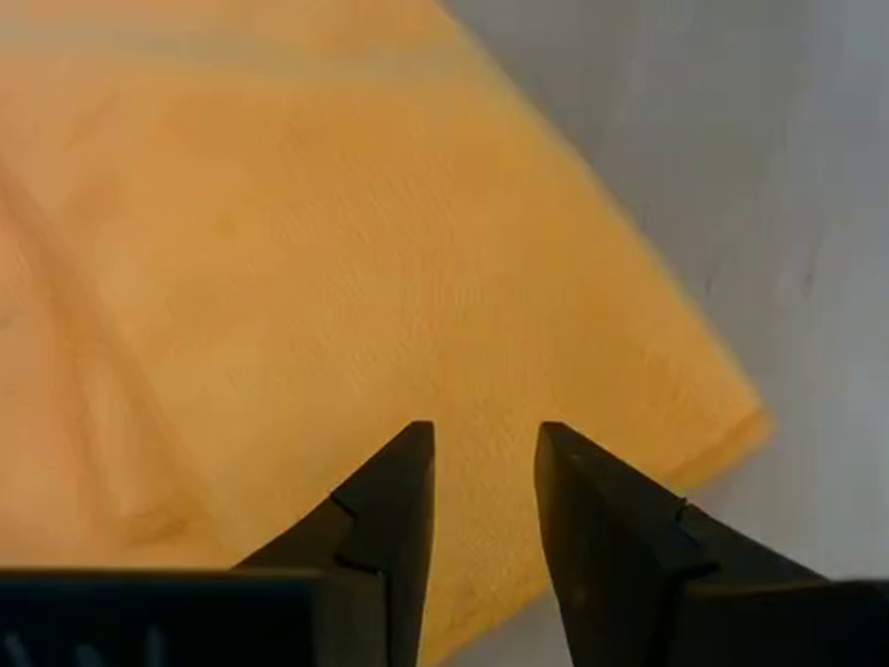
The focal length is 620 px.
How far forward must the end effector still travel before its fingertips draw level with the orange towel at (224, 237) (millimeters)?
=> 54 millimeters.
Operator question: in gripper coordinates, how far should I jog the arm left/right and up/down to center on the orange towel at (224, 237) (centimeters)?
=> Left: 6.1 centimeters; up: 3.0 centimeters.
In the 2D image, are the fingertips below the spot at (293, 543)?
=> No.
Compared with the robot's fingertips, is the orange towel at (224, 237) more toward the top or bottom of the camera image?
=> Top.
